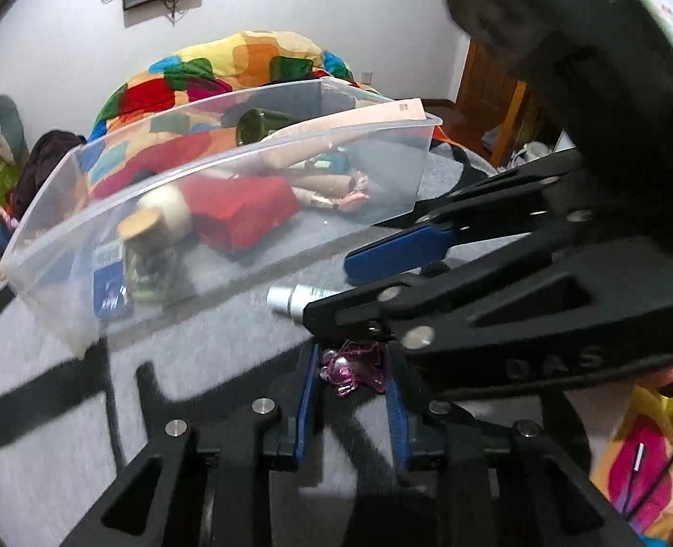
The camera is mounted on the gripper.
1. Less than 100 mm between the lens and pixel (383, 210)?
Nope.
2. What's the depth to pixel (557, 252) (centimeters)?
6.0 cm.
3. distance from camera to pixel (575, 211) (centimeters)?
6.1 cm.
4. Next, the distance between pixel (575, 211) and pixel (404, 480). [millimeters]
109 mm.
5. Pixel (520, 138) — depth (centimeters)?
118.5 cm.
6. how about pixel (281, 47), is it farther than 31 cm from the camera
Yep.
